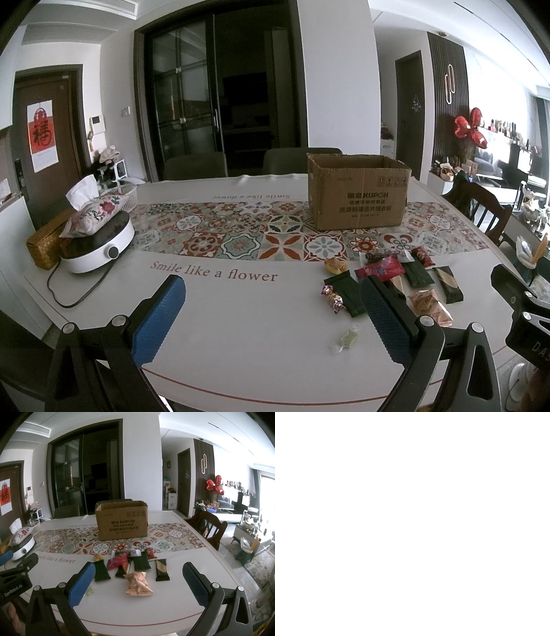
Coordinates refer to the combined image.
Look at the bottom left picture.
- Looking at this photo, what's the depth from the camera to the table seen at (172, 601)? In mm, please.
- The camera is 213mm from the table seen at (172, 601).
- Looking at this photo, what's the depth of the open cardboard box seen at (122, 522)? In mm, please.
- The camera is 461mm from the open cardboard box seen at (122, 522).
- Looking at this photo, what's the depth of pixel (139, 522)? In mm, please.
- The camera is 473mm from pixel (139, 522).
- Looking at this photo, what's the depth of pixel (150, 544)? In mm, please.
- The camera is 460mm from pixel (150, 544).
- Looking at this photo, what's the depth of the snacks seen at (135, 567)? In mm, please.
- The camera is 324mm from the snacks seen at (135, 567).
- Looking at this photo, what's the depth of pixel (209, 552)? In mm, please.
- The camera is 373mm from pixel (209, 552).
